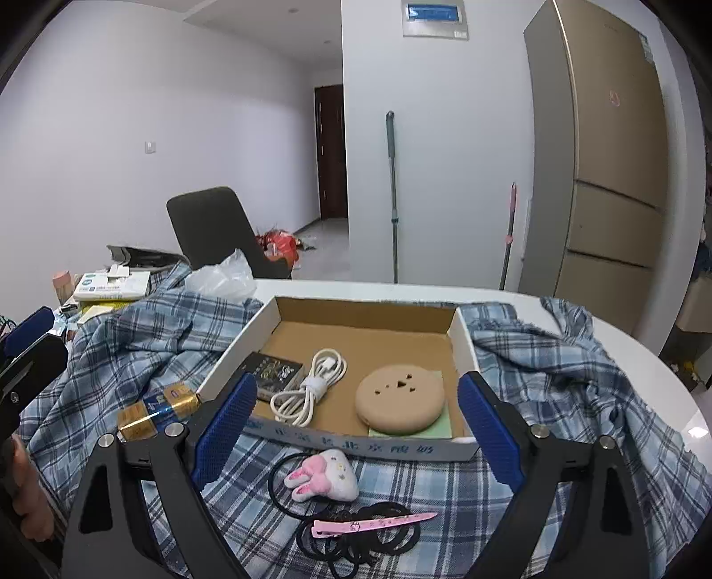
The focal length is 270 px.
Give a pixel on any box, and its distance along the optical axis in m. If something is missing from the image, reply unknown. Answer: x=273, y=319, 0.348 metres
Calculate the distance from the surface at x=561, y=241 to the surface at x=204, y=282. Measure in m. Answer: 1.098 metres
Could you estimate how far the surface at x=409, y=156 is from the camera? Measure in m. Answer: 1.189 metres
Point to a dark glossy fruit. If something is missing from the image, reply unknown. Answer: unknown
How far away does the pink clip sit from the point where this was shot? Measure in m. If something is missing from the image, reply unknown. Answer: 0.134 metres
